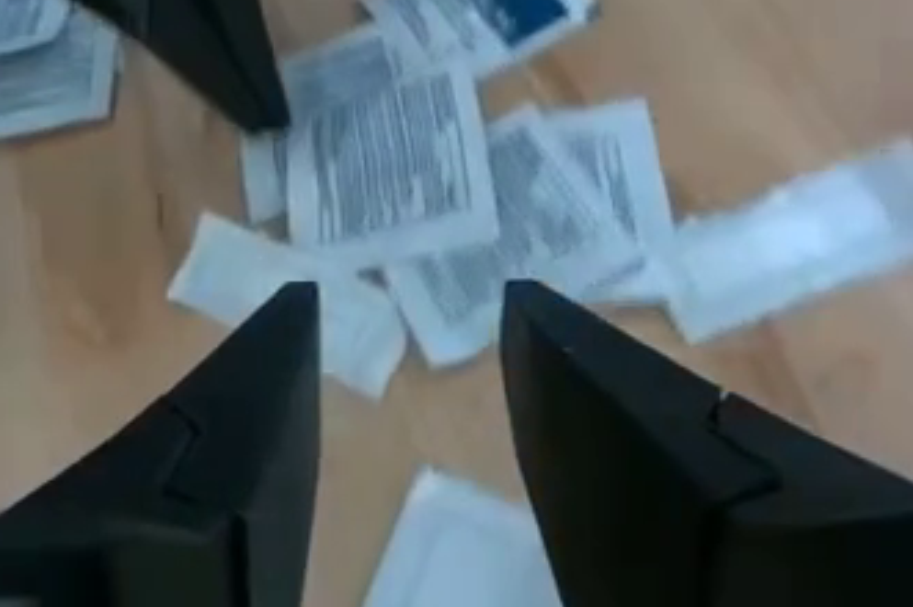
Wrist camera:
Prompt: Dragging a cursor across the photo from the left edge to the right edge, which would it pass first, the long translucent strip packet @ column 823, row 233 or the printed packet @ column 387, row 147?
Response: The printed packet

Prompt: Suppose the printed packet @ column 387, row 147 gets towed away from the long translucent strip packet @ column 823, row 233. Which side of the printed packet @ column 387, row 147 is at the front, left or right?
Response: Left

